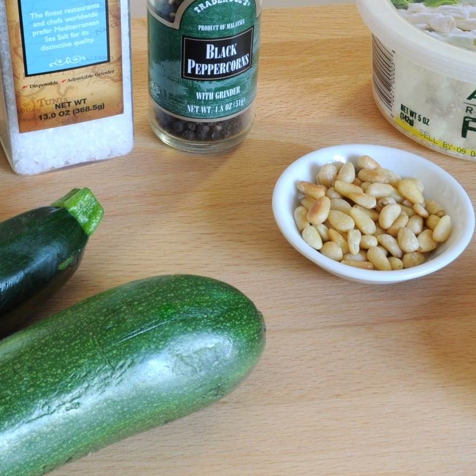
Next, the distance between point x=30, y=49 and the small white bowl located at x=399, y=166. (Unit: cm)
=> 15 centimeters
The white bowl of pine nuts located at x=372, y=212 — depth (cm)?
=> 54 centimeters
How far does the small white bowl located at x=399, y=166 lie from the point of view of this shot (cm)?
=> 55 centimeters
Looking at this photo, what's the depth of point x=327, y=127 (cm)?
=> 60 centimeters
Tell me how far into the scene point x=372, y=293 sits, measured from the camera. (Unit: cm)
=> 52 centimeters
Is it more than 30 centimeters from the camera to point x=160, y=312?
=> yes
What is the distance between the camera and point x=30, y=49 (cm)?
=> 53 centimeters
